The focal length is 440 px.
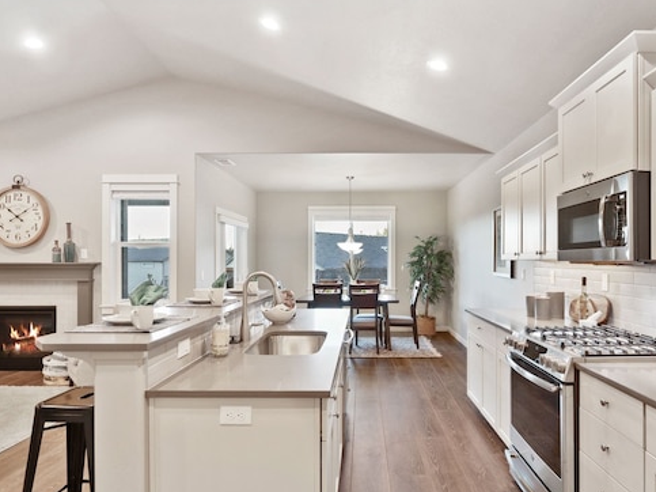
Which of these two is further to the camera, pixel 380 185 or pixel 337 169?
pixel 380 185

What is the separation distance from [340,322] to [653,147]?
7.12 ft

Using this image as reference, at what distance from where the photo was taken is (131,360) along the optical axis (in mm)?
1668

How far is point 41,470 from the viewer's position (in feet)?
9.51

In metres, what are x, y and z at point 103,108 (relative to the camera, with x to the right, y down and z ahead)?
(-2.54, -1.58, 5.30)

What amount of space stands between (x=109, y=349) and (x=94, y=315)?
4.14 metres

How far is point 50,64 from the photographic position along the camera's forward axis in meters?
4.55

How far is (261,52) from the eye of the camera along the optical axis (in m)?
3.94

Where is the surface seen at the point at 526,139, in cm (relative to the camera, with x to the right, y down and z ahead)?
(185, -99, 393)

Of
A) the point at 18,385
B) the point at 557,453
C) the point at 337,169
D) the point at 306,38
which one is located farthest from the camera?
the point at 337,169

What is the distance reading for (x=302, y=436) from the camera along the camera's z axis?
162 cm

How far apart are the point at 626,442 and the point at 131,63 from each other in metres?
5.20

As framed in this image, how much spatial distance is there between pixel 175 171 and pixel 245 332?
10.3 feet

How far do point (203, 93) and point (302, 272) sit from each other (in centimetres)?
386

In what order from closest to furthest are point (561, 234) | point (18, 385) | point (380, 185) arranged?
1. point (561, 234)
2. point (18, 385)
3. point (380, 185)

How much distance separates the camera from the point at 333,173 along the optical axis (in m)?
6.35

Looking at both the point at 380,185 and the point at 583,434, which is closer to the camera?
the point at 583,434

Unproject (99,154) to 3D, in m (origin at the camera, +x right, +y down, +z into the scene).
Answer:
(-2.60, -1.05, 5.31)

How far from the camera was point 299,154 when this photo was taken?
517 cm

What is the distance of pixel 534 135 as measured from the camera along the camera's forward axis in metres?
3.74

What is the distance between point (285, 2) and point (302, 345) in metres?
2.29

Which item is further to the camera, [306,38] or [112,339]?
[306,38]

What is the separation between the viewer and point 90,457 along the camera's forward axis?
1861 mm
